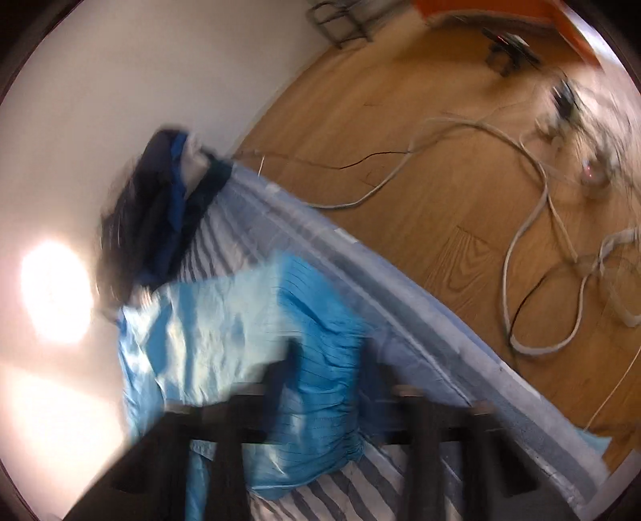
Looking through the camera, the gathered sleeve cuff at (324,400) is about 4 inches away.
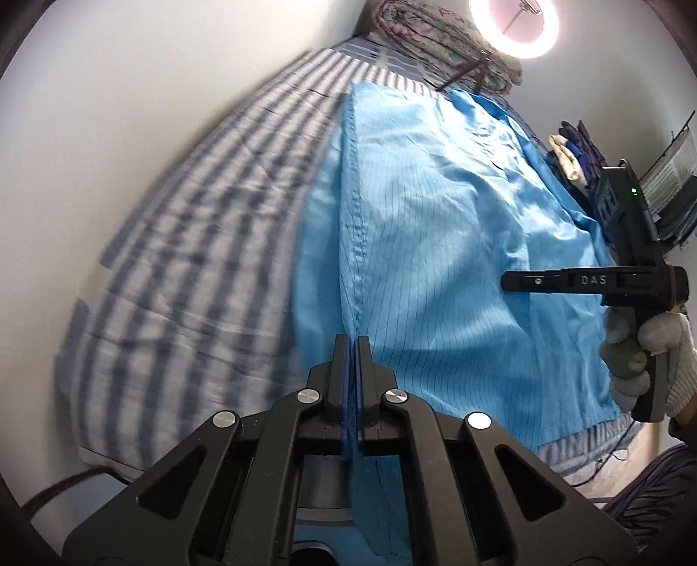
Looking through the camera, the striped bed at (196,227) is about 6 inches away.
